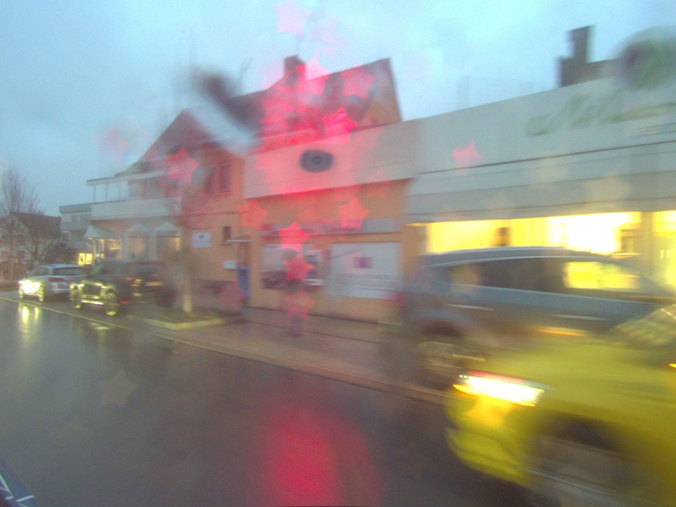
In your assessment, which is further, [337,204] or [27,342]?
[337,204]

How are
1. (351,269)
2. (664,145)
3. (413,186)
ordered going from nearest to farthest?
(664,145), (413,186), (351,269)

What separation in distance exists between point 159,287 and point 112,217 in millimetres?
14914

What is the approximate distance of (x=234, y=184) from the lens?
1997 centimetres

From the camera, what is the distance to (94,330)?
1025cm

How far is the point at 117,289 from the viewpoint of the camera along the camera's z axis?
464 inches

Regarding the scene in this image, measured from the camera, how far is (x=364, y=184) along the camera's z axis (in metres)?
11.3

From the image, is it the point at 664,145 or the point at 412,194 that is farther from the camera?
the point at 412,194

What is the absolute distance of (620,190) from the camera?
7052mm

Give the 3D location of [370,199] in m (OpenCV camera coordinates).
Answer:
(0.87, -1.41, 11.44)

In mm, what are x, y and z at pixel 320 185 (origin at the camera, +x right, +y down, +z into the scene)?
(-501, -1931, 12270)

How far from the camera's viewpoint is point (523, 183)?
318 inches

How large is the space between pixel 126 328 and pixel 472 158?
919cm

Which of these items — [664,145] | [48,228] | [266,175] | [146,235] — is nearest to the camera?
[664,145]

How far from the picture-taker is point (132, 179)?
76.7 ft

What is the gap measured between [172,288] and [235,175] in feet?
29.2

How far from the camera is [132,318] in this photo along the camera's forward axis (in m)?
12.3

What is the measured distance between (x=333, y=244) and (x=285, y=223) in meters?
2.13

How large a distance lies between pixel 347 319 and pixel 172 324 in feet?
15.1

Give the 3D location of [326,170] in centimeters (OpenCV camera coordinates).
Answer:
(-32, -228, 1188)

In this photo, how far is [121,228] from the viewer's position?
79.3 feet

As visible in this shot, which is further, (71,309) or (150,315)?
(71,309)

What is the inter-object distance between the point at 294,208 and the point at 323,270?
7.75 ft
